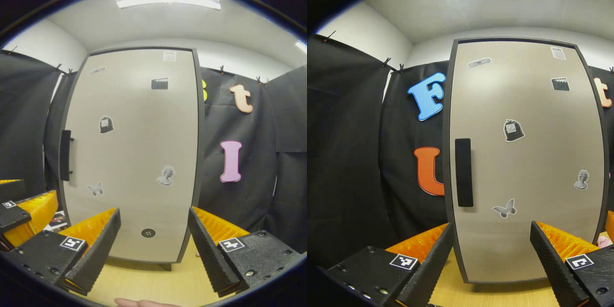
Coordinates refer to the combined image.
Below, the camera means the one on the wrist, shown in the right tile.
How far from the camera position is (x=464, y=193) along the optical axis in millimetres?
290

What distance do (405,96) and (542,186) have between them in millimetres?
966

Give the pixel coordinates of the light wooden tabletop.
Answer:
(498, 301)

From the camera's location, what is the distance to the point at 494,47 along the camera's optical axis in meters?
0.31

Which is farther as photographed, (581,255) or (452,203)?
(452,203)

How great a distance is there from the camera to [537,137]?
272mm

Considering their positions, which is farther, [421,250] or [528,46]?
[528,46]

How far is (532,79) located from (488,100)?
0.385ft

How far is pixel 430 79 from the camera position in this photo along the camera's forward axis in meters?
0.90

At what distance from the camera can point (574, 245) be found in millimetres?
70

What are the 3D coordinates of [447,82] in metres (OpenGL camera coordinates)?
(-0.037, 0.184, -0.324)

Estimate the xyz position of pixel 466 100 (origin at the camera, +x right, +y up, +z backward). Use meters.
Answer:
(0.008, 0.125, -0.310)

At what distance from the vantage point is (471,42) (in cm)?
32.5

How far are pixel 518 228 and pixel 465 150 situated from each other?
0.692ft

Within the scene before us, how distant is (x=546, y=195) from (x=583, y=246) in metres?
0.21

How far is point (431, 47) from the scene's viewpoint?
50.77 inches

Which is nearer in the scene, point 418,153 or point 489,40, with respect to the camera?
point 489,40

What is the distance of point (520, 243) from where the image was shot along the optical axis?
265 mm
